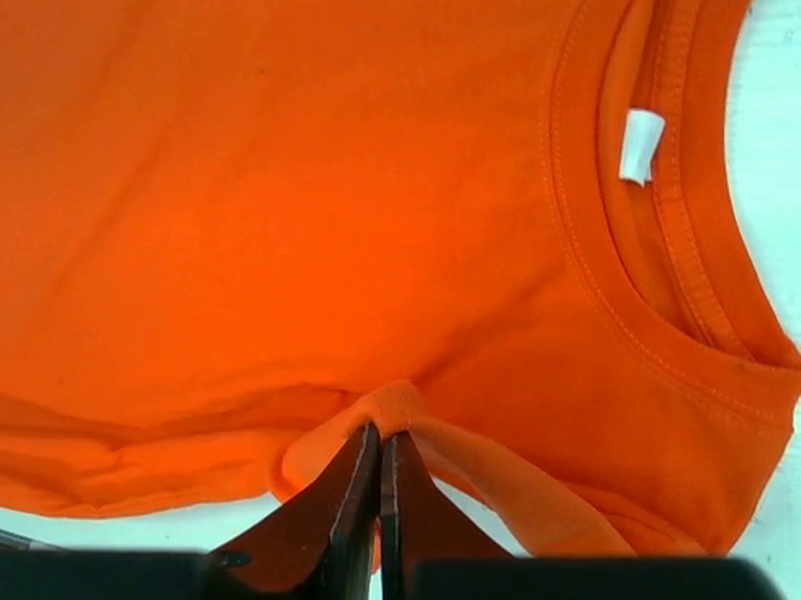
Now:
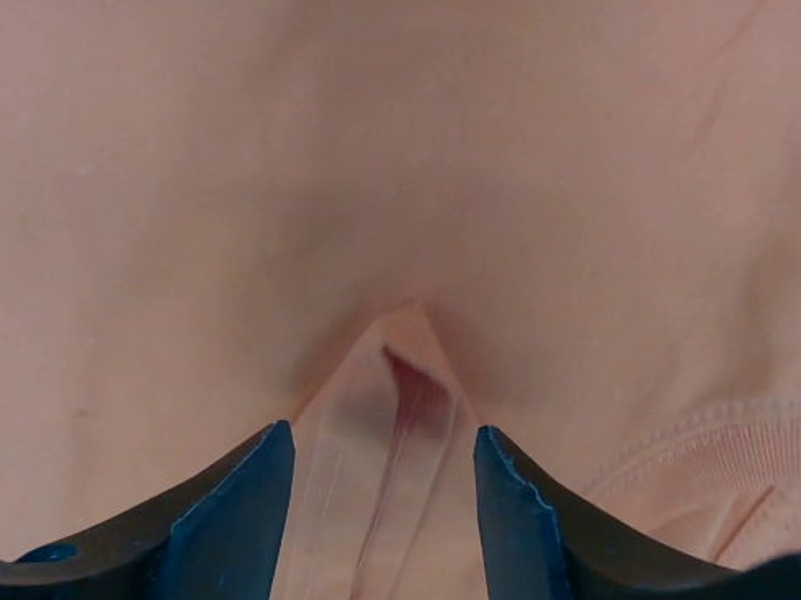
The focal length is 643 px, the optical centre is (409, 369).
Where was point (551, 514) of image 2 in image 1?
on the gripper
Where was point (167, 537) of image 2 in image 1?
on the gripper
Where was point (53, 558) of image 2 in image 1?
on the gripper
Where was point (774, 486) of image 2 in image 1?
out of view
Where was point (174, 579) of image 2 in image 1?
on the gripper
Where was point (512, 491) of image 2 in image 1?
on the gripper
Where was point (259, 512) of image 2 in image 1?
on the gripper
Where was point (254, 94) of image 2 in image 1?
out of view
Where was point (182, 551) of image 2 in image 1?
on the gripper
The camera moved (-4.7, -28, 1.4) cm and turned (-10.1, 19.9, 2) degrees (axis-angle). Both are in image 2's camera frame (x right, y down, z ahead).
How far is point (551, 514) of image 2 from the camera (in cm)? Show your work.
Same point in image 1: it moves with the camera, so can't triangulate
Depth ≈ 9.2 cm
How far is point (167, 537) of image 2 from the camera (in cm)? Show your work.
Same point in image 1: it moves with the camera, so can't triangulate
Depth ≈ 8.1 cm
